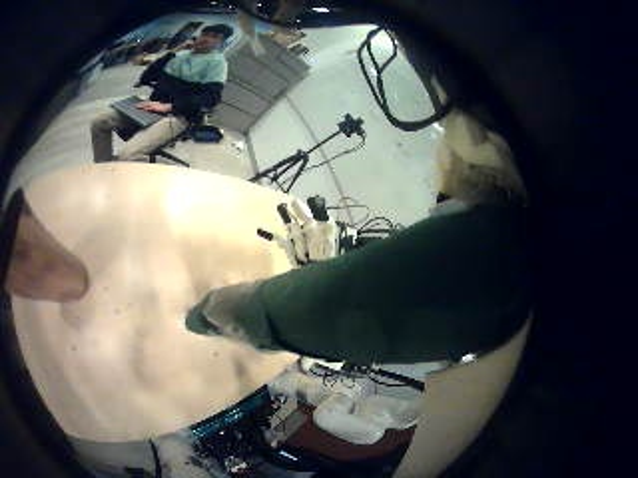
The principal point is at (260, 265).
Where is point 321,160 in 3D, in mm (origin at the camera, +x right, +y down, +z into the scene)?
(477, -864, 1016)

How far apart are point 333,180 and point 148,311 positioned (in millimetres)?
1309

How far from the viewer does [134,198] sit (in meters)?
0.288

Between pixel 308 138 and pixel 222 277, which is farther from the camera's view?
pixel 308 138

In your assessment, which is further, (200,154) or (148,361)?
(200,154)

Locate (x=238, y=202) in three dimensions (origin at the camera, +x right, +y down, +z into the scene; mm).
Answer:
(-93, -232, 516)

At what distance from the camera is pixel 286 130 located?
1.210m

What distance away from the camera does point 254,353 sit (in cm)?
42.8

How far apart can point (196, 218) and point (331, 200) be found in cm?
103.2

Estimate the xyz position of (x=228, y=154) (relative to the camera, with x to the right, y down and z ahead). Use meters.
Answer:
(-0.409, -1.284, 1.445)

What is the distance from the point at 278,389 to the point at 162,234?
63.9 centimetres

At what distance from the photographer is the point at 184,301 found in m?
0.338

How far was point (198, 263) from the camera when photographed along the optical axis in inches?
15.03

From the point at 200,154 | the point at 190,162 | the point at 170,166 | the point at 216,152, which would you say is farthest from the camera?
the point at 216,152

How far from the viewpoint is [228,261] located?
44.4 cm

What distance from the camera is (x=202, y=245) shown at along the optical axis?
0.399m

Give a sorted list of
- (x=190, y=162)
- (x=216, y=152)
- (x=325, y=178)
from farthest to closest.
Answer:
1. (x=216, y=152)
2. (x=190, y=162)
3. (x=325, y=178)

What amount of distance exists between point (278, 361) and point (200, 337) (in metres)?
0.304

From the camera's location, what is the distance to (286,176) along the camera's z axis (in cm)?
127.4

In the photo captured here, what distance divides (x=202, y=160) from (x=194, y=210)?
125.0 centimetres

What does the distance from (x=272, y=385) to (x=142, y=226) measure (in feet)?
2.205

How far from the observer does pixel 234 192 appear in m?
0.514

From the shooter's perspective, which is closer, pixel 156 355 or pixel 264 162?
pixel 156 355
